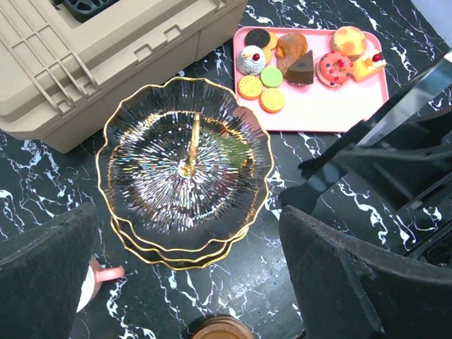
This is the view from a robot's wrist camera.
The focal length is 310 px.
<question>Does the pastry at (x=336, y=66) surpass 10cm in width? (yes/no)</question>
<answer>No</answer>
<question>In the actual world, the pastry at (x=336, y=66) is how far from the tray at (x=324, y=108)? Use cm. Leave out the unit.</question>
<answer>8.5</answer>
